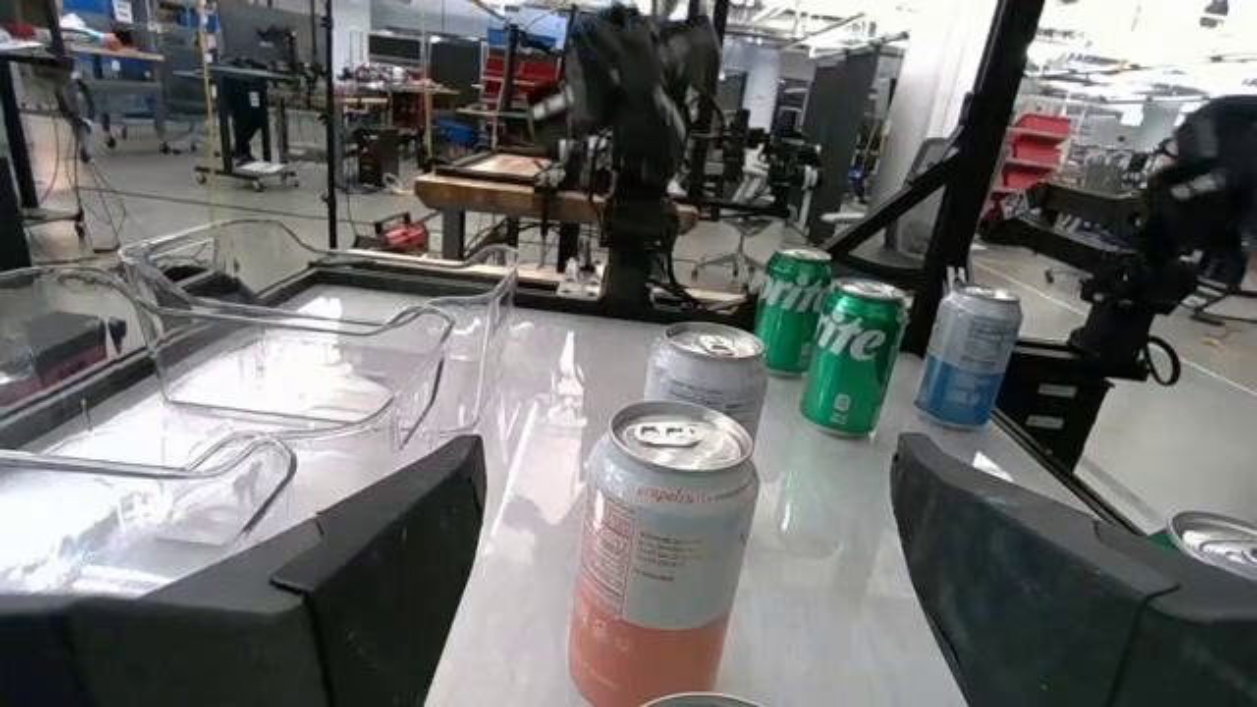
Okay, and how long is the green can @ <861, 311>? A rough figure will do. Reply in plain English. Around 129 mm long.
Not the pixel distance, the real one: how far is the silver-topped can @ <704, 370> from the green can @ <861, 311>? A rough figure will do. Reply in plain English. Around 239 mm.
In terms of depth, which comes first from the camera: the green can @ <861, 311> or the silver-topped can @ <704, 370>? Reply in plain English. Should be the silver-topped can.
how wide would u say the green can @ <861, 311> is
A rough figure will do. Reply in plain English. Somewhere near 63 mm.
